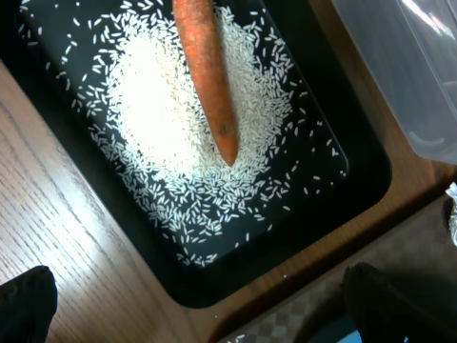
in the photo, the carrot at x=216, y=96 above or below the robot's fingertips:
Above.
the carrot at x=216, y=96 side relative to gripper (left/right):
Right.
